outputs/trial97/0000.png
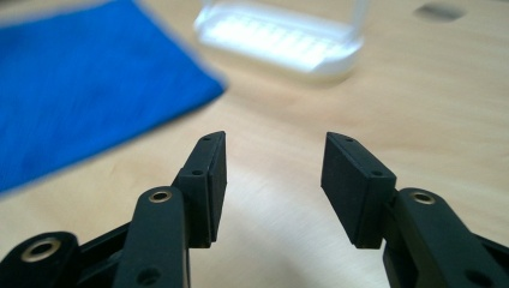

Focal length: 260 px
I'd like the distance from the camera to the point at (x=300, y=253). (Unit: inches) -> 5.7 inches
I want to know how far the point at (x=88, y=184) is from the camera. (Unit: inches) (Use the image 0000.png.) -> 7.1 inches
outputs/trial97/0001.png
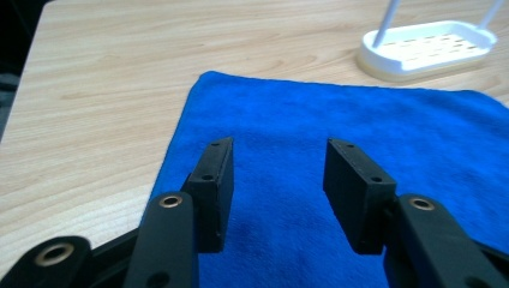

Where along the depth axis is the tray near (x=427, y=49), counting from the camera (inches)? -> 12.1 inches
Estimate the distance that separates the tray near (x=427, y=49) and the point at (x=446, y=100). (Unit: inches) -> 3.3 inches
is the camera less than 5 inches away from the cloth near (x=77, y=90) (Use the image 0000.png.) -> No
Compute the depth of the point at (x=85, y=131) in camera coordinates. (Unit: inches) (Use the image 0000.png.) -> 8.6 inches
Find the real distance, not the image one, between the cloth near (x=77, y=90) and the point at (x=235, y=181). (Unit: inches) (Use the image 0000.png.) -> 7.7 inches
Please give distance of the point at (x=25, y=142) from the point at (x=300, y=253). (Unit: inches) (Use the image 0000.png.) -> 9.1 inches
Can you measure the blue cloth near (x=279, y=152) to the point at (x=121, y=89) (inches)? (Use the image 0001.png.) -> 6.3 inches
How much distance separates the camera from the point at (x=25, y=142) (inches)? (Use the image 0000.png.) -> 8.3 inches
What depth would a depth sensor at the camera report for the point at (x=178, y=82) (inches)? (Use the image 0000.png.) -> 10.1 inches
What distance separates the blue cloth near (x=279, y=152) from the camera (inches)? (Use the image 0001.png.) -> 8.1 inches
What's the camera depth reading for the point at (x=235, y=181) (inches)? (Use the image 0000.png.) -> 7.0 inches
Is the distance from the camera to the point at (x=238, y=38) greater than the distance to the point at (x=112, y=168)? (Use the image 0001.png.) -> Yes
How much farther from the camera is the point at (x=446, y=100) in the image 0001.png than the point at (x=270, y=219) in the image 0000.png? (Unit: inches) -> 4.0 inches
